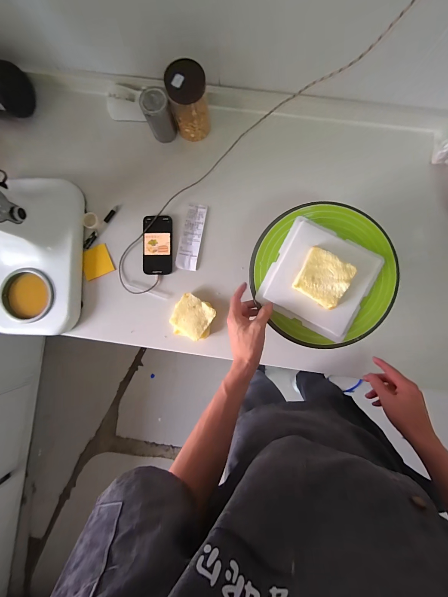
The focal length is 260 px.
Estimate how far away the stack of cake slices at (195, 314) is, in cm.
63.8
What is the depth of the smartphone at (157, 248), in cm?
65.3
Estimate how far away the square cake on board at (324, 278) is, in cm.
49.2
